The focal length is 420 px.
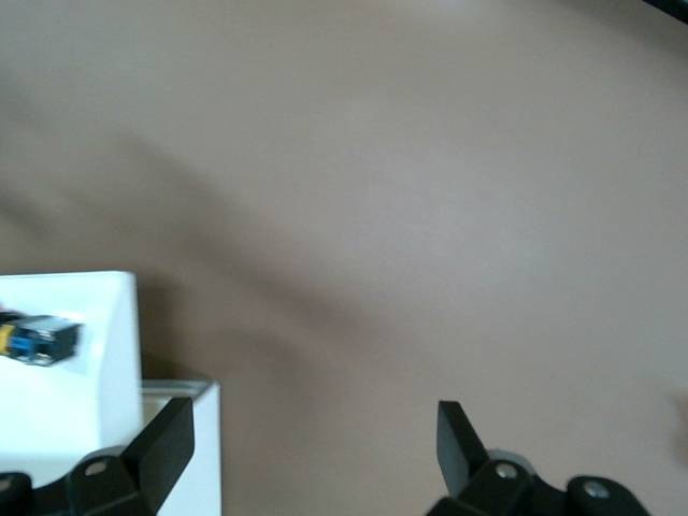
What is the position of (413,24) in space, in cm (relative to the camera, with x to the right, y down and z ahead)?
(7.4, -26.0, 45.6)

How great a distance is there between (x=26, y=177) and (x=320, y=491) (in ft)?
1.708

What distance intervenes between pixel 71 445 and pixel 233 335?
185 mm

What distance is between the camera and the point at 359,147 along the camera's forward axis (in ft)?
1.538

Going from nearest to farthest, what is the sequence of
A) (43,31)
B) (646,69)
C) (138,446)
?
1. (138,446)
2. (646,69)
3. (43,31)

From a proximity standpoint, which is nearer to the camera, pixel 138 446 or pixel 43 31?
pixel 138 446

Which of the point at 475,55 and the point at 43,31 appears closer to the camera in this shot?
the point at 475,55

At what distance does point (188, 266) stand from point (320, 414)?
0.235 m

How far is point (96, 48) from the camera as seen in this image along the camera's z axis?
0.483 meters

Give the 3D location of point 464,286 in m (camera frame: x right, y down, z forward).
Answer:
(0.134, 0.030, 0.470)

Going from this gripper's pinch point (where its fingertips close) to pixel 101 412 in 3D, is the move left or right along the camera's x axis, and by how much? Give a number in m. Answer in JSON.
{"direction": "left", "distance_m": 0.200}

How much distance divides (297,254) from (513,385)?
289mm

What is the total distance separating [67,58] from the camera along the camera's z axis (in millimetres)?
487

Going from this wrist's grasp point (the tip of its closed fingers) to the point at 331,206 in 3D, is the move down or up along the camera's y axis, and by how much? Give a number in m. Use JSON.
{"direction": "up", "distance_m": 0.120}

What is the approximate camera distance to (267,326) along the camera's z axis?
1.606ft

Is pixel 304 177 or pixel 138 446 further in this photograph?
pixel 304 177

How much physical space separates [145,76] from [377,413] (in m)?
0.478

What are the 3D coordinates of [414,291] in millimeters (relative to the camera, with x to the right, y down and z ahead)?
(77, 37, 474)

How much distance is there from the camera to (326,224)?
477 millimetres

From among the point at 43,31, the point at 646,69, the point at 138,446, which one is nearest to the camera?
the point at 138,446

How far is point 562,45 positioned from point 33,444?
650mm

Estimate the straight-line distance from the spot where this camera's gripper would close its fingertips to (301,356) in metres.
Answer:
0.332

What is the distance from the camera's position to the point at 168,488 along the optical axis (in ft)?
0.422

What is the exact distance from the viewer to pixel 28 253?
505 millimetres

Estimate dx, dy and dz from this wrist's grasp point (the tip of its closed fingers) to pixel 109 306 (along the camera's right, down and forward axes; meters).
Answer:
(-0.187, -0.020, 0.181)

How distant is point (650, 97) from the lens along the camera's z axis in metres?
0.443

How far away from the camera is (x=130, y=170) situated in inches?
19.27
